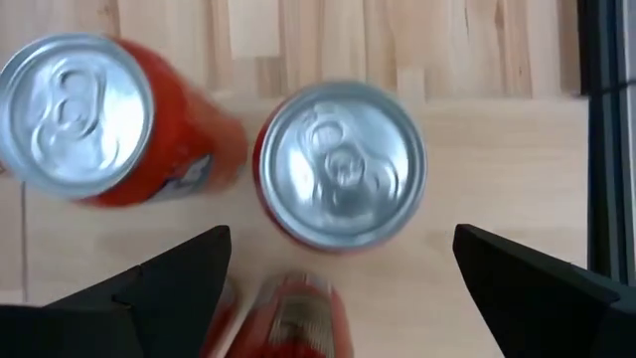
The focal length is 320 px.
(1) Could you estimate how far the surface at column 388, row 245 is from the camera? Say it as you would aloud.
Solution: twenty-three centimetres
(2) Could you estimate how far the surface at column 547, row 59 is from the camera? Say it as you would aloud.
Solution: twenty-seven centimetres
(3) Could you estimate how far the surface at column 191, row 92 is from the camera? Say it as you would aloud.
Solution: thirteen centimetres
